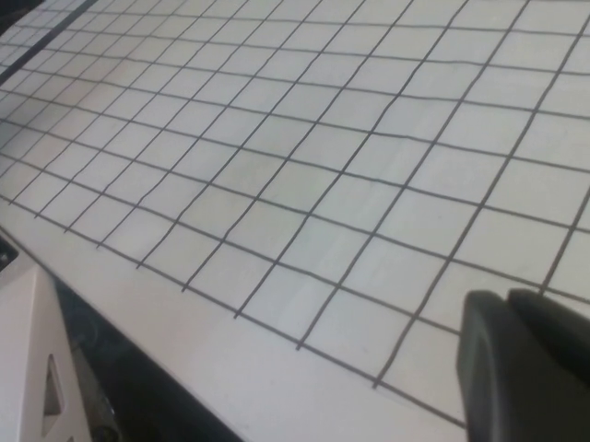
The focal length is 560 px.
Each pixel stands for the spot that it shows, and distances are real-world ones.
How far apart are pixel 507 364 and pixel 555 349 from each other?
0.043 feet

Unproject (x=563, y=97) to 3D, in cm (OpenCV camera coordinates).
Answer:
(16.9, -8.0, 34.5)

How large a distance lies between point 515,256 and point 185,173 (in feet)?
0.804

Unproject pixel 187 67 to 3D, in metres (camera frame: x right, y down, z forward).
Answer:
(-0.095, -0.152, 0.531)

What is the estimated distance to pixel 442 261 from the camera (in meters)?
0.296

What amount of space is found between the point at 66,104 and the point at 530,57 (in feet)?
1.403

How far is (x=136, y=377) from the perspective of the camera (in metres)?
0.322

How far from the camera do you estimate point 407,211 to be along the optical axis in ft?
1.072

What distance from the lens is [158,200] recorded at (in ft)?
1.363

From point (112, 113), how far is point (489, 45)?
0.331 metres

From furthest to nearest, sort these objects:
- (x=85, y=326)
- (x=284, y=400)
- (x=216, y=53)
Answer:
(x=216, y=53)
(x=85, y=326)
(x=284, y=400)

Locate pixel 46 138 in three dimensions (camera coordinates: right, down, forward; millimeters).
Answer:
(-229, -84, 533)

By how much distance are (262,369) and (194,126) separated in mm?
241

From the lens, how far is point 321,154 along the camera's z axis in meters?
0.386

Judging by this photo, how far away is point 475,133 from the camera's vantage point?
349 mm

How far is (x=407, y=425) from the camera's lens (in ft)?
0.817

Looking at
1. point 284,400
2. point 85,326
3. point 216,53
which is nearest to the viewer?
point 284,400

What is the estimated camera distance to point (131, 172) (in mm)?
450

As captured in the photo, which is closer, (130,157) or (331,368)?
(331,368)

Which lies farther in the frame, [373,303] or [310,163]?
[310,163]

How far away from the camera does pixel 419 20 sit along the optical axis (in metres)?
0.449

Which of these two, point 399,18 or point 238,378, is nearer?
point 238,378

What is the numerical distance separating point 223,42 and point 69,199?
0.210m
